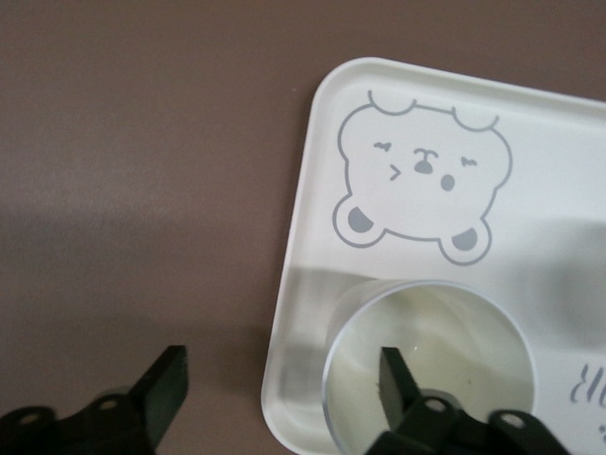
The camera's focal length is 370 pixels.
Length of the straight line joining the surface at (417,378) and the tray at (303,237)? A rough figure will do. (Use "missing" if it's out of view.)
100 millimeters
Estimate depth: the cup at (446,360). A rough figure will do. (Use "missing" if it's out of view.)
189 millimeters
